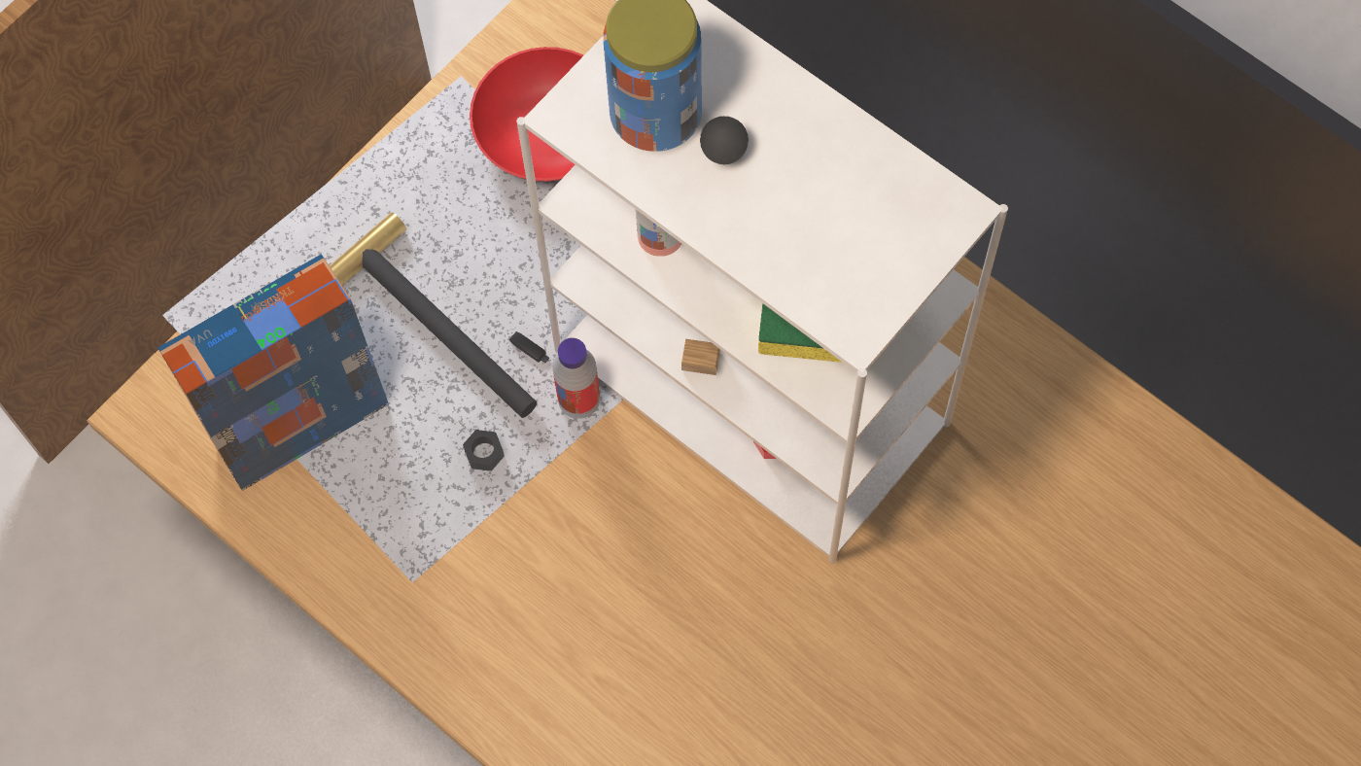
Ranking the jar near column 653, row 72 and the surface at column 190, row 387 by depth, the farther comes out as the surface at column 190, row 387.
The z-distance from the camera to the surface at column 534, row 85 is 2.63 m.
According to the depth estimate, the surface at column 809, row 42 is 2.70 m from the camera.
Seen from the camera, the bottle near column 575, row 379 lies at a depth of 2.39 m.
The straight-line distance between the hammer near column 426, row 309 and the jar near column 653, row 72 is 0.69 m.
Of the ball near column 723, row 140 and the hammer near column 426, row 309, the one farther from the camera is the hammer.
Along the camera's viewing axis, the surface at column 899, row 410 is 2.29 m out.
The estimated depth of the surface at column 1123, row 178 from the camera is 2.43 m.
